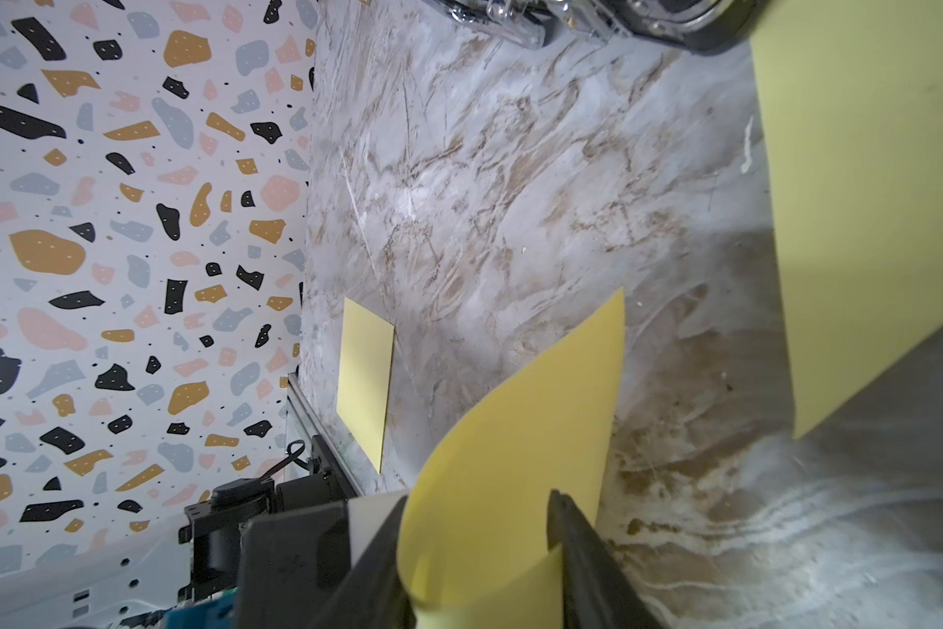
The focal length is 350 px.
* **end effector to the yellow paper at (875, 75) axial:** 58 millimetres
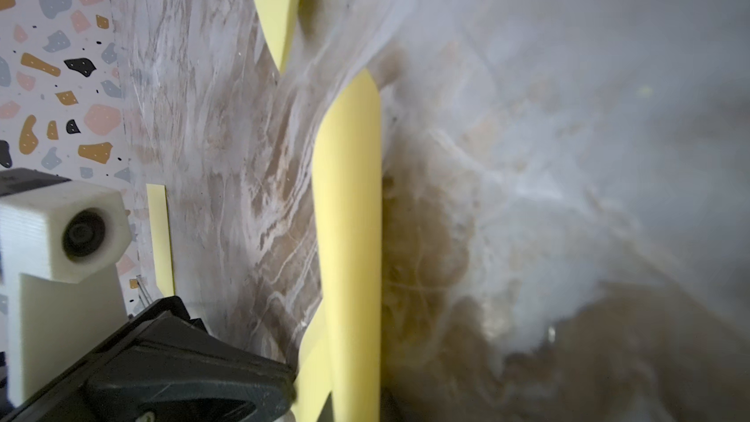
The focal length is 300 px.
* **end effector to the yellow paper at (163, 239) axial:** 264 millimetres
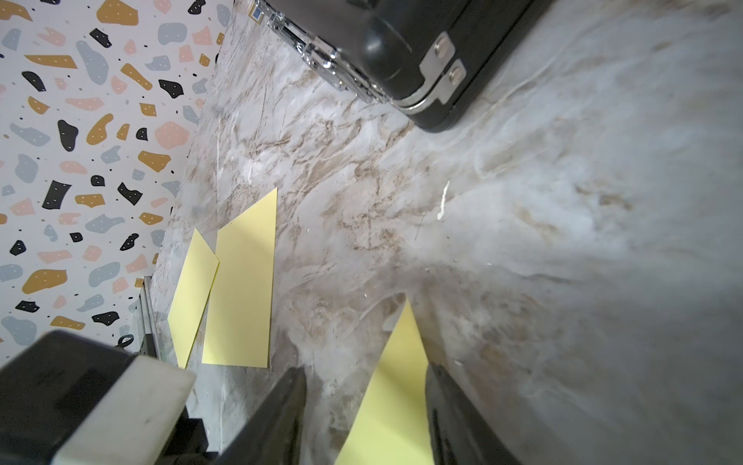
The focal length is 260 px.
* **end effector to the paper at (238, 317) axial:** 125 millimetres
